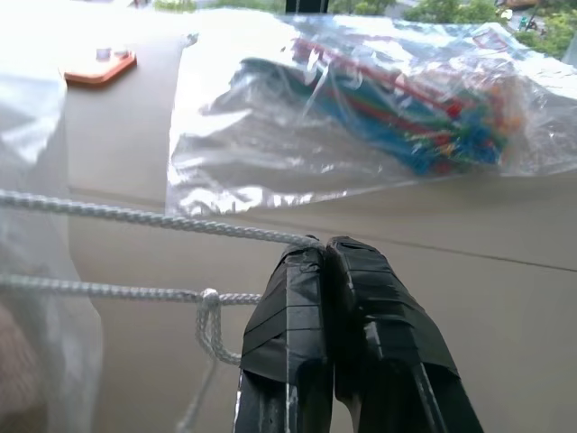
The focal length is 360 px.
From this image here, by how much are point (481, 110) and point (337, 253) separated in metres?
0.237

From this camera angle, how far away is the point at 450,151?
10.24 inches

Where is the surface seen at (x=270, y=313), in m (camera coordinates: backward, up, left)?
(-0.066, -0.018, 0.002)

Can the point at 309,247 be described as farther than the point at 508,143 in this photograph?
No

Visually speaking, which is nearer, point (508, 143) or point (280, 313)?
point (280, 313)

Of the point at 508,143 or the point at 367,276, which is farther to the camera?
the point at 508,143

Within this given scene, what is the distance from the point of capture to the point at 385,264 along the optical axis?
78mm

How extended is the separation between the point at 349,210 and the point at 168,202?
11.1 cm

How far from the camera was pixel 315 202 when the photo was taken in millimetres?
229

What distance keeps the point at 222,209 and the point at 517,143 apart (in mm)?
220

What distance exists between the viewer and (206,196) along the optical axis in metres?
0.217

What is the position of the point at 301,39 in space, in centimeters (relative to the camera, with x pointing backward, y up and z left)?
(-28.7, 14.4, -1.4)

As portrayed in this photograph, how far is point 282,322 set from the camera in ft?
0.202

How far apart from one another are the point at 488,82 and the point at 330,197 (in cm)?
15.0

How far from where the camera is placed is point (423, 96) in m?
0.256

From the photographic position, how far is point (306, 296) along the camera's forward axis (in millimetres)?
67

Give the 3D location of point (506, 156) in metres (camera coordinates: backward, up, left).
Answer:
(-0.261, 0.044, -0.165)

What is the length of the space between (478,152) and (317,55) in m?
0.142

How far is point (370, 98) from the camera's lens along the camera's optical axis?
0.865 feet

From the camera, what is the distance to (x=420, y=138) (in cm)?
26.0

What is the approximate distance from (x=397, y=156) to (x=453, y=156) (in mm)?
42
